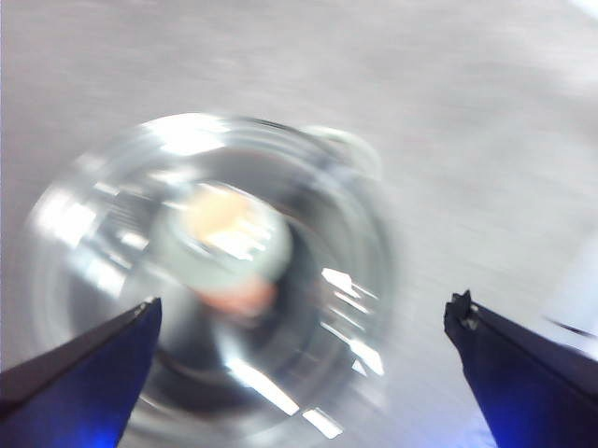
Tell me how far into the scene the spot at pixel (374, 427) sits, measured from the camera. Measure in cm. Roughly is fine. approximately 9 centimeters
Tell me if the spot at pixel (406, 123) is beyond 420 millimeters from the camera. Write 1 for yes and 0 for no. 1
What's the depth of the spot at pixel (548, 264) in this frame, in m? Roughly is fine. approximately 0.48 meters
